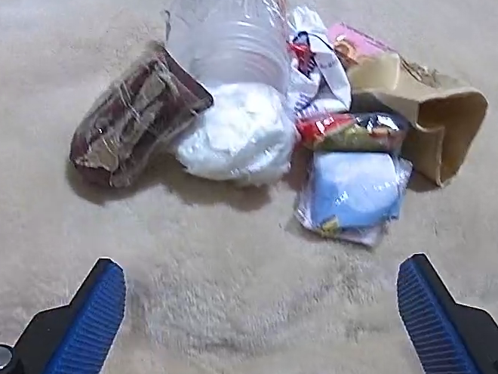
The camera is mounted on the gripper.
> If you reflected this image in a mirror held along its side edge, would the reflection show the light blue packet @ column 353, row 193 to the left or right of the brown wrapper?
left
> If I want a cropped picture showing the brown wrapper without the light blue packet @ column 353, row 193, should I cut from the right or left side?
right
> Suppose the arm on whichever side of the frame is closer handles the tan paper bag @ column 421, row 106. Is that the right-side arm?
yes
